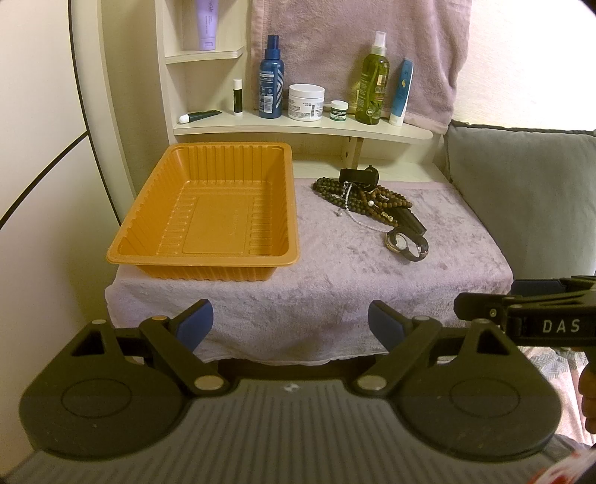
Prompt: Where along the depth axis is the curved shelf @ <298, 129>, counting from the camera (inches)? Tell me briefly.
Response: Seen from the camera, the curved shelf @ <298, 129> lies at a depth of 17.9 inches.

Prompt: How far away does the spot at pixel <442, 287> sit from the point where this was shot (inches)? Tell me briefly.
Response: The spot at pixel <442, 287> is at a depth of 13.7 inches.

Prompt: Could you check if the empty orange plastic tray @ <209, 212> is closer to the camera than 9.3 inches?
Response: No

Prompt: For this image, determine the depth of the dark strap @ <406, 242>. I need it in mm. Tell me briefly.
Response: The dark strap @ <406, 242> is at a depth of 393 millimeters.

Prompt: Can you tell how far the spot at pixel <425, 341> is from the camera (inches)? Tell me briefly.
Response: Measured from the camera, the spot at pixel <425, 341> is 2.9 inches away.

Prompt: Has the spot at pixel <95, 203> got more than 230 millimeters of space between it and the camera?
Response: Yes

